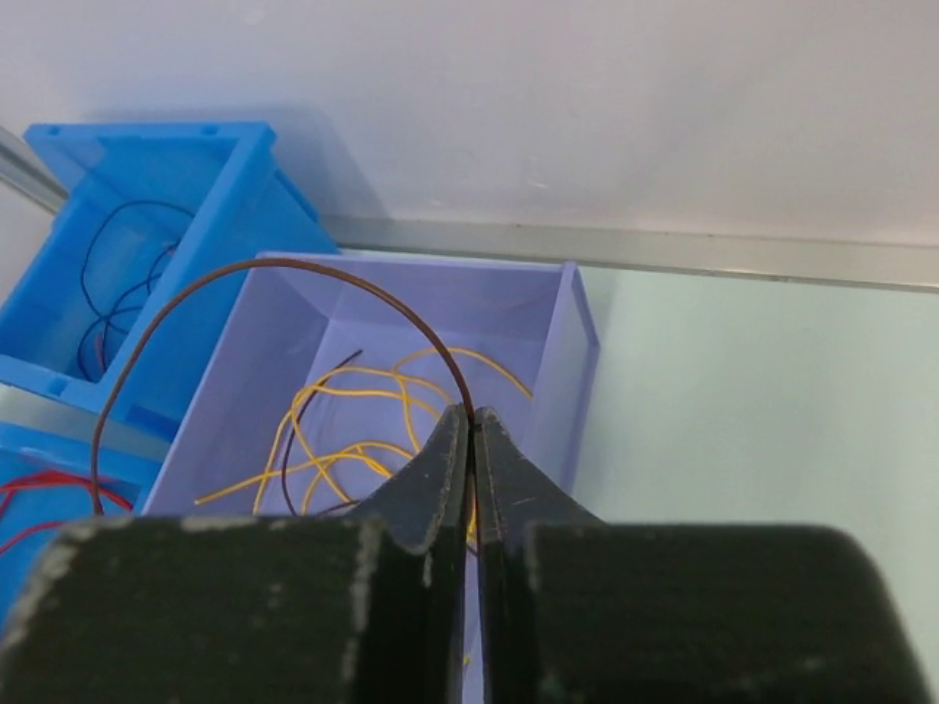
Operator: Where would you grab the purple bin located at (298,323), its left or right side, to pull it in toward the middle of the image?
Robot: right
Operator: If you cut the picture in two and binned the half with the part of the blue bin located at (173,201), which half, left or right, did you bin?
Robot: left
